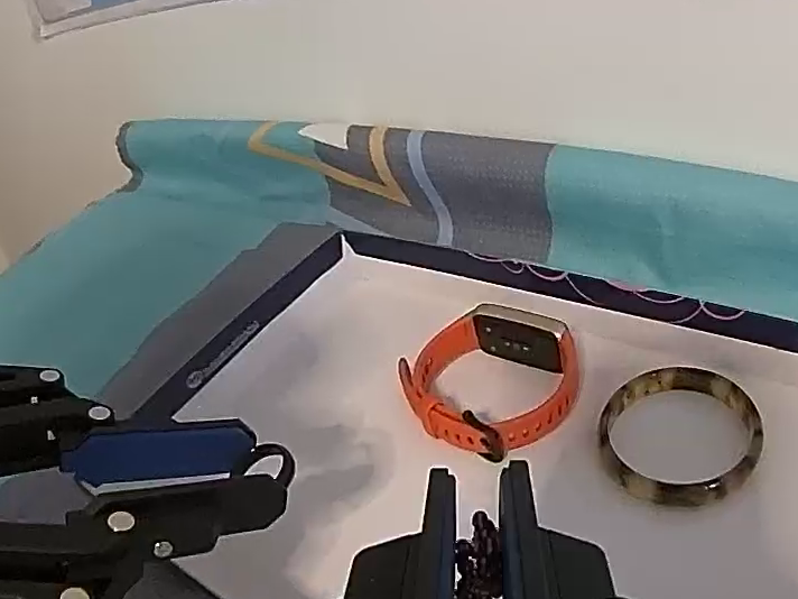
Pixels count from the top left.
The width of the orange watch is 6.8 centimetres.
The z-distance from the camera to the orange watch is 28.3 centimetres.
